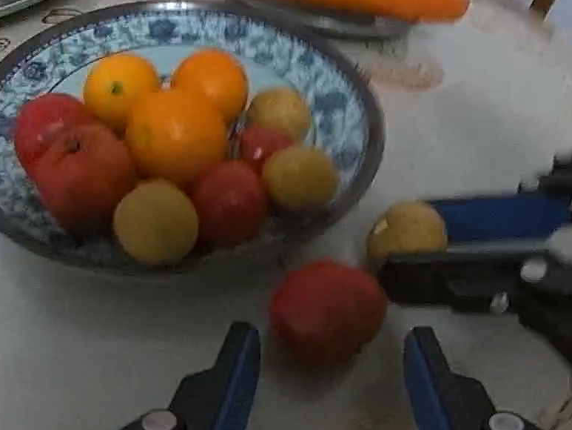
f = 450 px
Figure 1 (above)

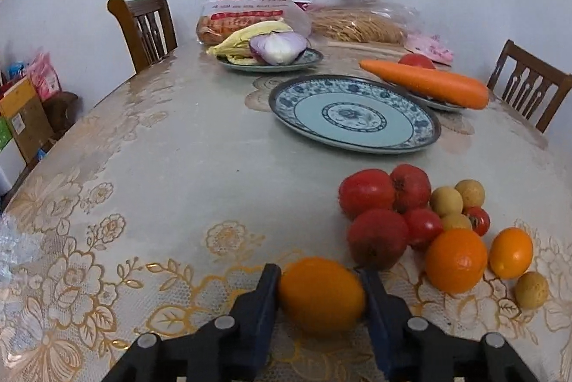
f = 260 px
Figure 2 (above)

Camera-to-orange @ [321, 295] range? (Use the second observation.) about 0.096 m
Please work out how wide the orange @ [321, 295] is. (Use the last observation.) about 0.034 m
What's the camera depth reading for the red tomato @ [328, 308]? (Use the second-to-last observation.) about 0.116 m
